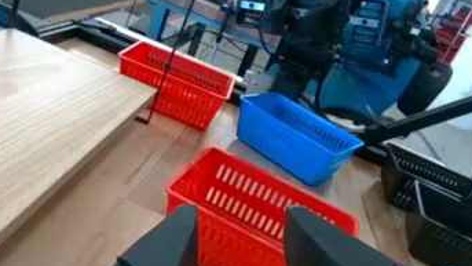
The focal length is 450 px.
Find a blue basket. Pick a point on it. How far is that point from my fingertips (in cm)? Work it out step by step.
Where the fingertips would meet: at (249, 228), depth ≈ 11.0 cm
Blue basket: at (295, 138), depth ≈ 58.1 cm
Forward = object depth - fingertip depth = 58.1 - 11.0 = 47.1 cm
Right of the fingertips ≈ 10.3 cm
Down from the fingertips ≈ -3.4 cm
Straight-line distance = √(forward² + right² + down²) = √(47.1² + 10.3² + (-3.4)²) = 48.3 cm
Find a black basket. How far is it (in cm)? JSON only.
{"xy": [463, 240], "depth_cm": 49.8}
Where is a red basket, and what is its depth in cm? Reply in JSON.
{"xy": [240, 196], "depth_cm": 43.4}
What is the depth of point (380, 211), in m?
0.590
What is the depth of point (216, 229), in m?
0.335
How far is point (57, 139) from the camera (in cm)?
37.1
